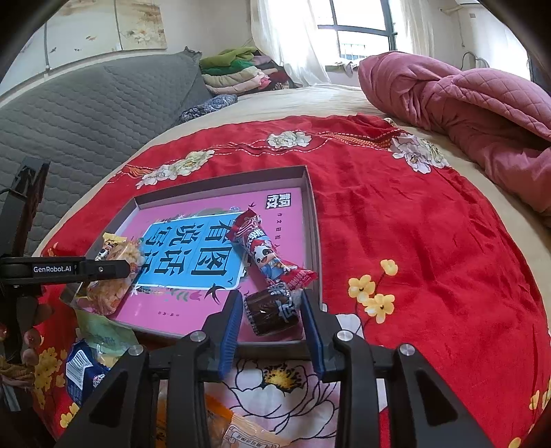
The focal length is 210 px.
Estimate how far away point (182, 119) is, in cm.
102.0
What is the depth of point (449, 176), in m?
0.26
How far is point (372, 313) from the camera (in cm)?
13.8
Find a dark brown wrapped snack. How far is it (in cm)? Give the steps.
Location: (271, 312)
Edge pixels: (246, 317), (293, 303)
Span in the image = √((293 - 246)² + (317 - 303)²) = 49 px
Physical span ≈ 2.9 cm
Distance from the camera = focal length × physical span / span in the image = 210 × 2.9 / 49 = 12.4 cm
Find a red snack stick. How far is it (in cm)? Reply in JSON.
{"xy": [265, 251], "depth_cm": 16.6}
